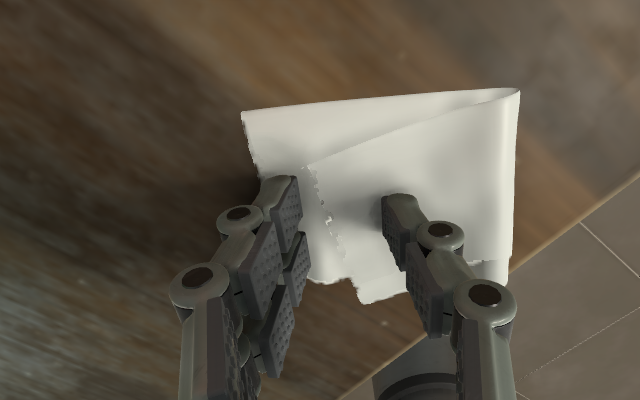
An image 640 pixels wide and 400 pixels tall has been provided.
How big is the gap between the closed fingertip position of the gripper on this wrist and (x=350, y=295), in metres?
0.05

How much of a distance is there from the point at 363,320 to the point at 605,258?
127.6cm

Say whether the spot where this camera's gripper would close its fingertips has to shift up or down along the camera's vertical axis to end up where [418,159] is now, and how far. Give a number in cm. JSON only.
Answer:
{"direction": "up", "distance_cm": 2.7}

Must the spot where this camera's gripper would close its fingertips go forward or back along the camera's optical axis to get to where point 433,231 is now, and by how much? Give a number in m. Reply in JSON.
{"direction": "back", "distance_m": 0.026}

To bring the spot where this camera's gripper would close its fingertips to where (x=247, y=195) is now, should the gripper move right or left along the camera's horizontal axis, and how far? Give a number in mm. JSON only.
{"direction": "left", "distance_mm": 38}

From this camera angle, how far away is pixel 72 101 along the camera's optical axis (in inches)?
5.13

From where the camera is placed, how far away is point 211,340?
76 millimetres

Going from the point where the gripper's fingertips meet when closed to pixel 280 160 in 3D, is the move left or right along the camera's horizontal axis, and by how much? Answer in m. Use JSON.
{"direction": "left", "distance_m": 0.024}

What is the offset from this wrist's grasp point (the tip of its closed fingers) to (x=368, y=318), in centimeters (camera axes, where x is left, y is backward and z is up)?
(-1.5, -3.9, -4.7)

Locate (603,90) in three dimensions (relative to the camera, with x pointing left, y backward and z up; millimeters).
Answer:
(-99, -130, 38)

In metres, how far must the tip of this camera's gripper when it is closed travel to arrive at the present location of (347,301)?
0.05

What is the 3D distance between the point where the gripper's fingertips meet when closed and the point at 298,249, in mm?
19

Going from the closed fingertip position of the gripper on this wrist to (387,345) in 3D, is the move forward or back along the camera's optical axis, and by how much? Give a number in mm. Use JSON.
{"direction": "forward", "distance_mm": 48}

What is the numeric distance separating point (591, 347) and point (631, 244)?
0.46 meters

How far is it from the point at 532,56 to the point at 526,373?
63.53 inches

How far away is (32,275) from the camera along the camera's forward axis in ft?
0.55

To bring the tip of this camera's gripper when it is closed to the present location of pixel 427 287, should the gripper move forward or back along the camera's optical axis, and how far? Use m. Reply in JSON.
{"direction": "back", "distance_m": 0.044}

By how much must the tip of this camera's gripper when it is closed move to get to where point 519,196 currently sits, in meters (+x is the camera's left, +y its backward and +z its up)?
(-0.072, -0.005, 0.013)

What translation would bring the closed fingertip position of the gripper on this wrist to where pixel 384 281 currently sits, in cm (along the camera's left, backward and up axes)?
(-2.1, -2.5, -2.6)

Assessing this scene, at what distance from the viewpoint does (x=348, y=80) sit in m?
0.13
